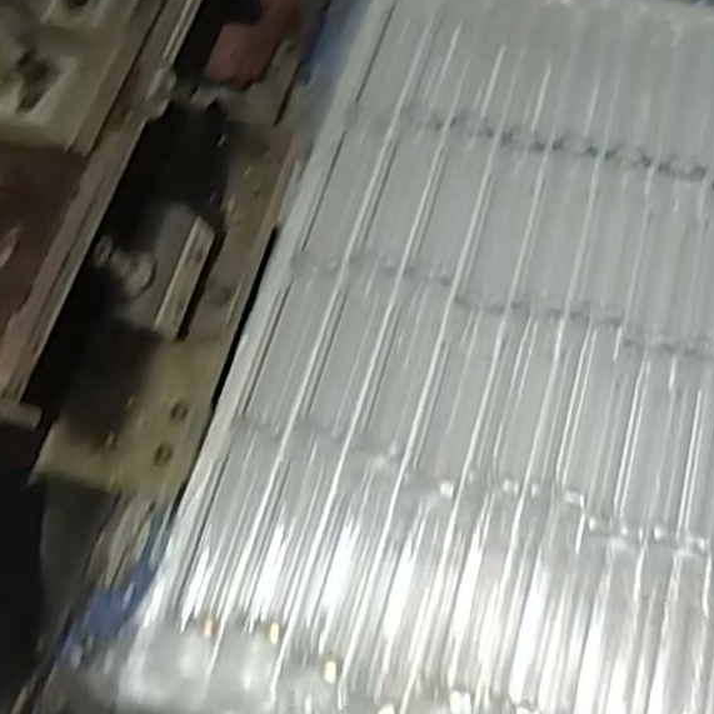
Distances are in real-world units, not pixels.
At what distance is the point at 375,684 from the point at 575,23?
1.163ft

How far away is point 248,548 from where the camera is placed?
0.38 meters

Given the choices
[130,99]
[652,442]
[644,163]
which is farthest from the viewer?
[644,163]

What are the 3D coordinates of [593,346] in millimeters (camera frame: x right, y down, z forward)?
(116, -5, 380)

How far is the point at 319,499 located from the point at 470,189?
0.18 meters

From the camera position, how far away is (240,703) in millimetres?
362

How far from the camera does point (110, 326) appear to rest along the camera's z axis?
41.8 centimetres

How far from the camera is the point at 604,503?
36.2cm

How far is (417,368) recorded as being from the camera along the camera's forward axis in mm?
395

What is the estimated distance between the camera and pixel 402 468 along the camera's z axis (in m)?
0.38

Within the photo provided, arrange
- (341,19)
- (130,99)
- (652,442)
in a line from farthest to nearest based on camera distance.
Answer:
(341,19) → (652,442) → (130,99)

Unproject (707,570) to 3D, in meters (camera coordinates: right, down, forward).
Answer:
(0.153, 0.093, 0.344)

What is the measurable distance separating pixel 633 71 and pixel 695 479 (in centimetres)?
22.3

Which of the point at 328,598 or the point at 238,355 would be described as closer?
the point at 328,598

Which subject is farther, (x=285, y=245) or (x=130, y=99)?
(x=285, y=245)

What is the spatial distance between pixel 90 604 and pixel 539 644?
9.00 inches

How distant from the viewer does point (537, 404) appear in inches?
14.89

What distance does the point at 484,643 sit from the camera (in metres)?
0.35

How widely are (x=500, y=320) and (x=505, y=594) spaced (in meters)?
0.13

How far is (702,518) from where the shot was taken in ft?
1.16

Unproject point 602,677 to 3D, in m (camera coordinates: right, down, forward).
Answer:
(0.105, 0.135, 0.342)

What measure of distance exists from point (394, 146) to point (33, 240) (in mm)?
201

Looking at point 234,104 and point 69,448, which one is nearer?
point 69,448
